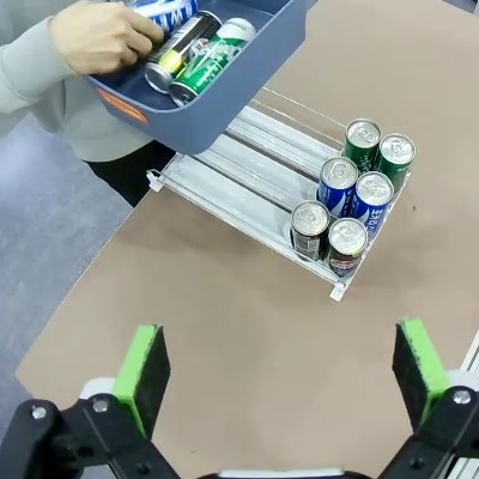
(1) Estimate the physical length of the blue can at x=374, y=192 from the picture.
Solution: Tip to tip, the blue can at x=374, y=192 measures about 72mm.
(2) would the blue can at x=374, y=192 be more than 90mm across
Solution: no
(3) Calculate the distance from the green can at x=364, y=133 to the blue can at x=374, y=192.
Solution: Going straight from the green can at x=364, y=133 to the blue can at x=374, y=192 covers 95mm.
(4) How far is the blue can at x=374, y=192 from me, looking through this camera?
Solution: The depth at the blue can at x=374, y=192 is 566mm.
